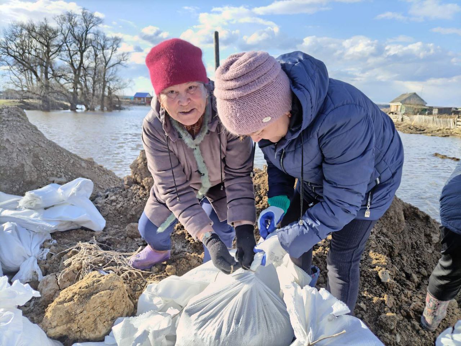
Guess the length of the drawstring cord located at (302, 178). In feet, please. Number only.
0.9

Longest side of the dry clay lump located at (88, 308) — how long in feet? Number only.
0.9

